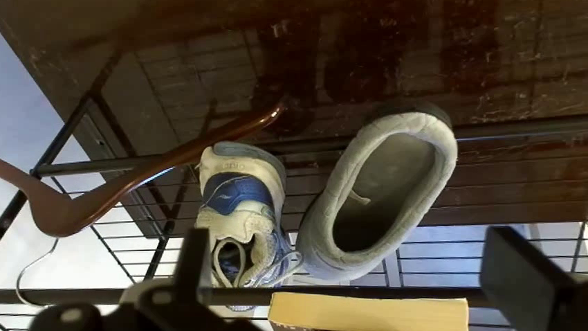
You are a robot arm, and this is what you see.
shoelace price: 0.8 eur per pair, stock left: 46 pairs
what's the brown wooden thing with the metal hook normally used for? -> hanging up clothes
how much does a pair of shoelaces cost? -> 0.8 eur
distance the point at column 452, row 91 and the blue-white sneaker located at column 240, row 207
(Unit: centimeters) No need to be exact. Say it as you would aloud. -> thirty-one centimetres
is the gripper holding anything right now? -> no, there's nothing between its fingers.
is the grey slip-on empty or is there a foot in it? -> it's empty, with no foot in it.
